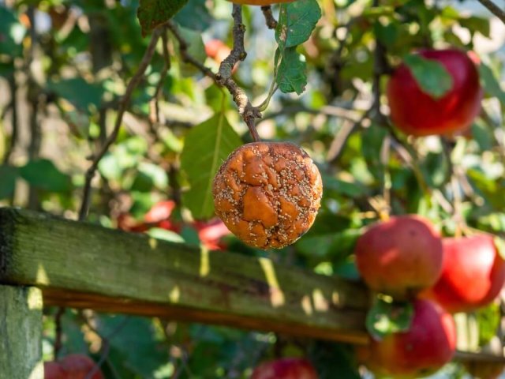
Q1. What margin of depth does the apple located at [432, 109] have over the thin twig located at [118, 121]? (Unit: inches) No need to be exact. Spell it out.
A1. Ten inches.

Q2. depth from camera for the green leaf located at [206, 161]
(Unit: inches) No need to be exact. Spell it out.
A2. Thirty-six inches.

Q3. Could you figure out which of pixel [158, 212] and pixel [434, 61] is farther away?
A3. Pixel [158, 212].

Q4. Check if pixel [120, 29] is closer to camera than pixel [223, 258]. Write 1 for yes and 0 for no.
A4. 0

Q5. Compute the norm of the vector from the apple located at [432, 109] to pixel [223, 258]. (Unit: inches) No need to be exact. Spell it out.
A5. Twelve inches.

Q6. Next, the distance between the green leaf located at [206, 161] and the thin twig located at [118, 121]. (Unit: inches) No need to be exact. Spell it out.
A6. Three inches.

